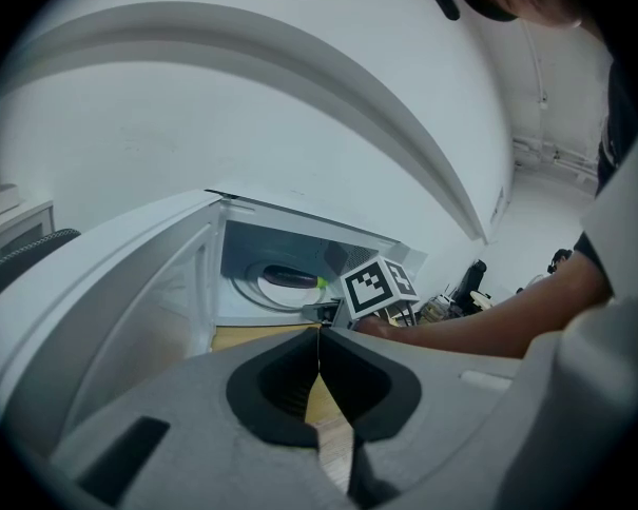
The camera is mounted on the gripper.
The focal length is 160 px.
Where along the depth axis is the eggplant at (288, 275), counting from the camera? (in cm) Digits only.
39.5
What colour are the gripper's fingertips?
Black.
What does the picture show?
A wide-angle view past gripper jaws shows an open white microwave with a dark, eggplant-like item inside, and a person's arm reaching in from the right near a cube with black-and-white markers.
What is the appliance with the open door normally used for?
It is normally used for heating food.
